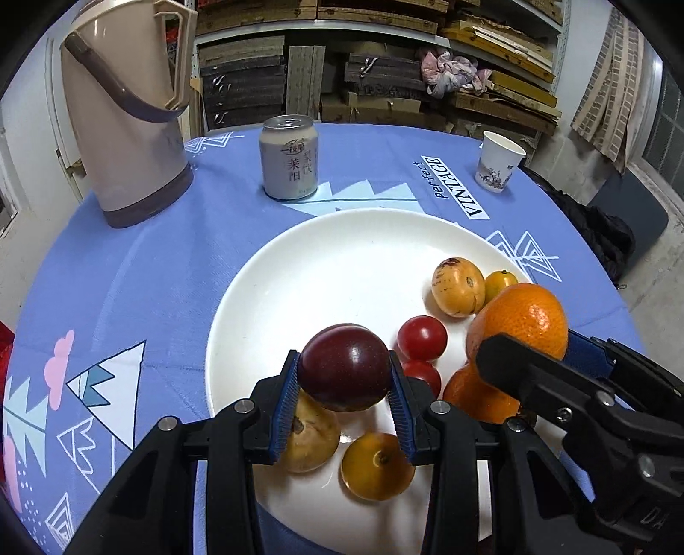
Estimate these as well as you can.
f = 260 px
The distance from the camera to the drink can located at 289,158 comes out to 242 mm.
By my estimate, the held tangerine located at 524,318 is 81 mm from the camera.
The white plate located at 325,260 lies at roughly 210 mm from the camera.
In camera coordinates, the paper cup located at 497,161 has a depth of 307 mm.
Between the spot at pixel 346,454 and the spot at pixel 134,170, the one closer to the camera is the spot at pixel 346,454.
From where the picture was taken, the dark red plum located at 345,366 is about 94 mm away.
